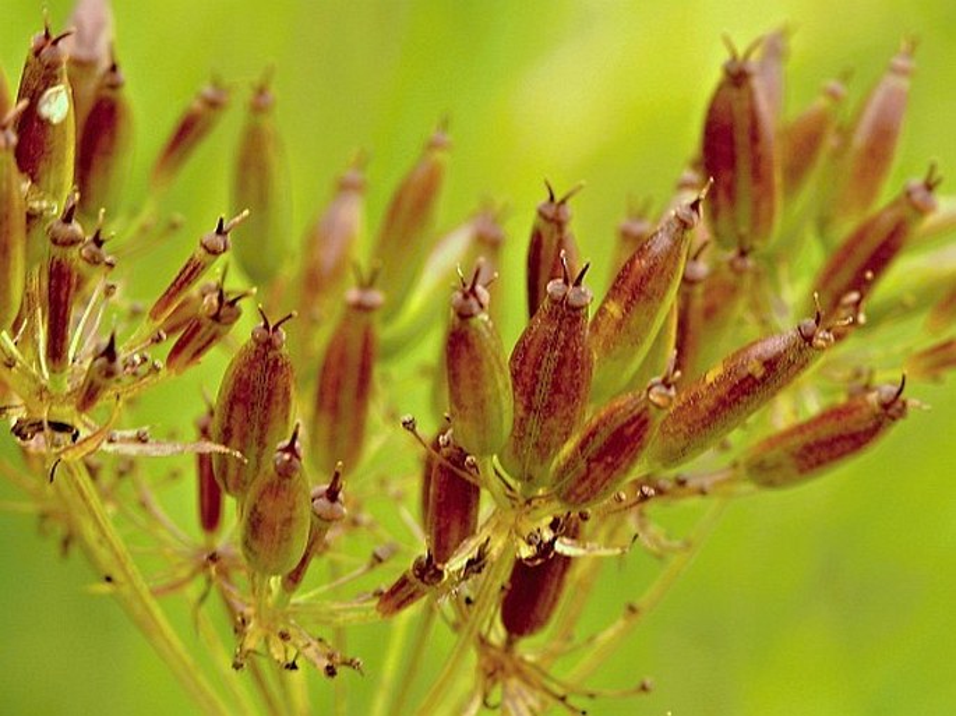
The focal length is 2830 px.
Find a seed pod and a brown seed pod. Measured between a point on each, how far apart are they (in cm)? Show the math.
Seed pod: pixel (45, 131), depth: about 12.3 cm
Brown seed pod: pixel (549, 378), depth: about 12.1 cm
Offset across the image: about 2.4 cm
Depth offset = 12.3 - 12.1 = 0.2 cm
Total distance = sqrt(offset across the image^2 + depth offset^2) = sqrt(2.4^2 + 0.2^2) = 2.4 cm
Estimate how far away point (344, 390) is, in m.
0.146
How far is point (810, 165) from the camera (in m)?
0.161
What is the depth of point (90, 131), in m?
0.146
